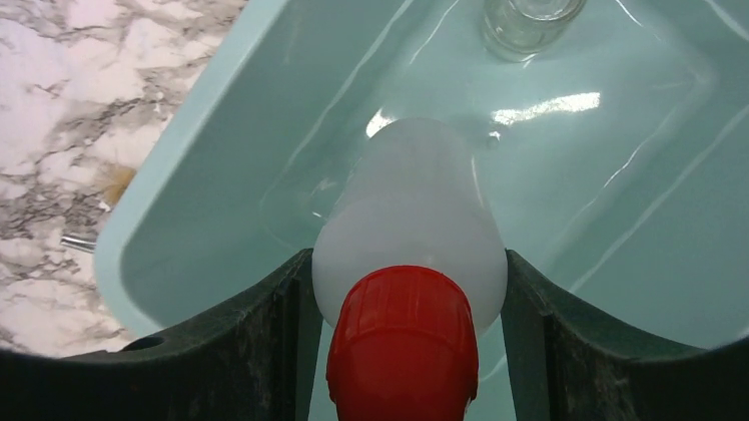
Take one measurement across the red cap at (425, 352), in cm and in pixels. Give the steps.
Actual span ≈ 3.1 cm
Opposite edges: (329, 352), (477, 352)
Apparent span = 477 − 329 = 148 px
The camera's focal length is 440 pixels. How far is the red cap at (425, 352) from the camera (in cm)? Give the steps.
Depth = focal length × actual span ÷ apparent span = 440 × 3.1 ÷ 148 = 9.2 cm
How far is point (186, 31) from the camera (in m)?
0.287
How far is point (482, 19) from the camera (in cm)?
26.8
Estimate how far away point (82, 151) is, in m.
0.309
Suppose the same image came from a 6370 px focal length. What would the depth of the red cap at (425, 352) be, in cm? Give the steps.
Depth = focal length × actual span ÷ apparent span = 6370 × 3.1 ÷ 148 = 133.4 cm
